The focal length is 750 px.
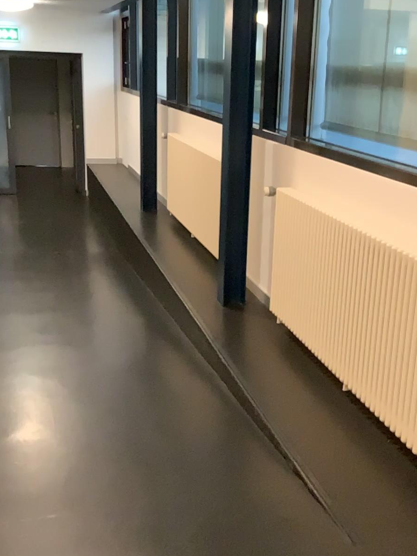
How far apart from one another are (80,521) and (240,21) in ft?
10.1

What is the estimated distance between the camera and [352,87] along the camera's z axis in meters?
3.96

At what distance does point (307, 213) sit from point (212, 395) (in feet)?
3.48

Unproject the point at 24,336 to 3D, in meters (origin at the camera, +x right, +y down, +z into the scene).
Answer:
(-1.16, 0.37, 4.75)

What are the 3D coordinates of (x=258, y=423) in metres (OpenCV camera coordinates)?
(0.23, 0.67, 3.38)

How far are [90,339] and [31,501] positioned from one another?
201 centimetres

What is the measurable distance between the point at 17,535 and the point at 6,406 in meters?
1.23

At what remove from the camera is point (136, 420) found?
352cm

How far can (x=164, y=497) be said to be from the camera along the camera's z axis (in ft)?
9.12

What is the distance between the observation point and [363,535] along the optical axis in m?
2.50

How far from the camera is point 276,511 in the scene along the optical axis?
8.74 ft

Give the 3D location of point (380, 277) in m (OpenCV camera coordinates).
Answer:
(0.71, 0.00, 3.04)

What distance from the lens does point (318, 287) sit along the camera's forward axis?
12.2 ft

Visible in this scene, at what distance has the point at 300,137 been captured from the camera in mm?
4393

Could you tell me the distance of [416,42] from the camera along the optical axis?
3328mm

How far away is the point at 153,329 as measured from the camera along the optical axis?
4947 mm
